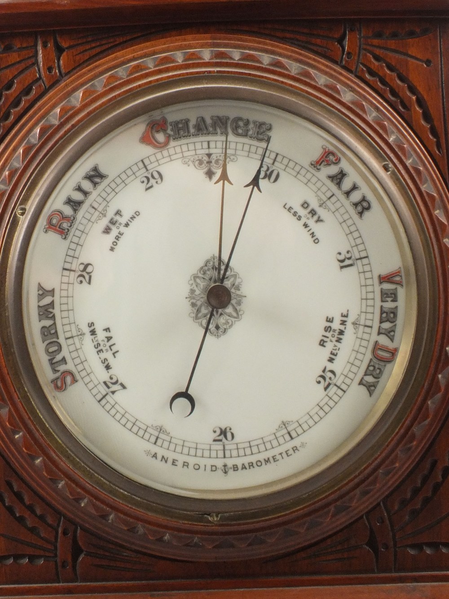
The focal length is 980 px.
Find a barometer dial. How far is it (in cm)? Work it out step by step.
Location: (217, 296)
Endpoints: (23, 368), (406, 218)
Span in the image = sqrt((406 - 23)**2 + (368 - 218)**2) = 411 px
True span ~ 18.0 cm
Distance from the camera = focal length * true span / span in the image = 980 * 18.0 / 411 = 42.9 cm
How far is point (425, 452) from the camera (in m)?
0.433
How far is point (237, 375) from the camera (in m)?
0.434
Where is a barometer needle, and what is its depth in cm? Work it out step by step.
Location: (225, 271)
Endpoints: (187, 415), (268, 137)
Span in the image = sqrt((268 - 187)**2 + (415 - 137)**2) = 290 px
True span ~ 12.7 cm
Distance from the camera = focal length * true span / span in the image = 980 * 12.7 / 290 = 42.9 cm
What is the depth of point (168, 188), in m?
0.430
